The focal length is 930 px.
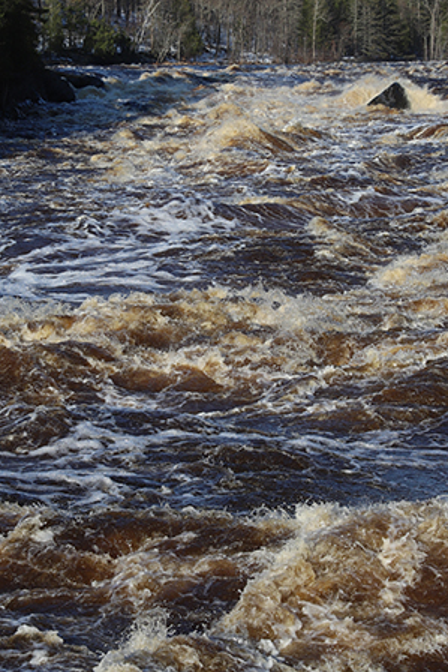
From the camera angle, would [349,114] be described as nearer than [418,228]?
No

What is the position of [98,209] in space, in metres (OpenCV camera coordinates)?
(-2.40, -2.42, 17.56)

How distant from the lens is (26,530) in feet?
19.1

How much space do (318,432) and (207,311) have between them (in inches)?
122

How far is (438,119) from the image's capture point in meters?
30.9

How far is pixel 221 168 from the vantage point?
2161 cm

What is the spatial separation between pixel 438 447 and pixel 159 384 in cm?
263

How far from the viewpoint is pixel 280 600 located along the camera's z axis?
5.11m

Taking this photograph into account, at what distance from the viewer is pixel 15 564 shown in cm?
546

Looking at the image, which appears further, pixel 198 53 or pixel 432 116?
pixel 198 53

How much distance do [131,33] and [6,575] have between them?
78940 mm

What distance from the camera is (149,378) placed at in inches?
343

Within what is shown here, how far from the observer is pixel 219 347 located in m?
9.44

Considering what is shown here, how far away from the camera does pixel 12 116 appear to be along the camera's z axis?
31.2 metres

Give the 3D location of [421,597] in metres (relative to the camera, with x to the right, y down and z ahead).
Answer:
(1.09, 1.44, 5.21)

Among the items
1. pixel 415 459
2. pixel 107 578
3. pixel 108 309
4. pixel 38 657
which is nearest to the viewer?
pixel 38 657

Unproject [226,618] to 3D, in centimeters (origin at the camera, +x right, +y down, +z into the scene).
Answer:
(1, 148, 491)

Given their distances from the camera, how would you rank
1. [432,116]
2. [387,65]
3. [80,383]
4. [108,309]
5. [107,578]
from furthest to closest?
1. [387,65]
2. [432,116]
3. [108,309]
4. [80,383]
5. [107,578]

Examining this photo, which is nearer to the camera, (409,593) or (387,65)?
(409,593)

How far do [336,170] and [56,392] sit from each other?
14.1 meters

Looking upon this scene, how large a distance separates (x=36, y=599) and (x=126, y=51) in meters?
58.8

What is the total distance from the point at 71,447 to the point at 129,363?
1.88 meters

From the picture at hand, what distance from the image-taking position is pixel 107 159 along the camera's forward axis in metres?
23.8
